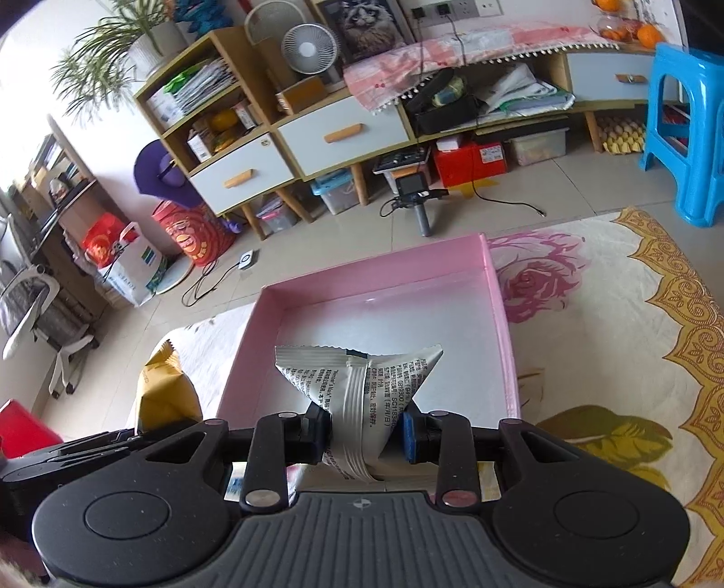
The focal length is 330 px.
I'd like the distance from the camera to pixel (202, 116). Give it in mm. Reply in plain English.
The camera's distance to pixel (202, 116) comes out to 975 millimeters.
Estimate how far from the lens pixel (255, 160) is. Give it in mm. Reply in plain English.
From where the picture was taken, pixel (255, 160) is about 977 millimeters away.
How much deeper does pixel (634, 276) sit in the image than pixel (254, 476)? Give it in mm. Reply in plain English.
The difference in camera distance, pixel (634, 276) minus pixel (254, 476), is 176 millimeters.
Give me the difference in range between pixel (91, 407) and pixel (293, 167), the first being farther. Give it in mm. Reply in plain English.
Behind pixel (293, 167), at a greater camera distance, sits pixel (91, 407), by 170 millimeters.
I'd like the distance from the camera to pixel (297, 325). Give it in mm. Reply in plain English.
The camera sees pixel (297, 325) at a depth of 375 millimeters.
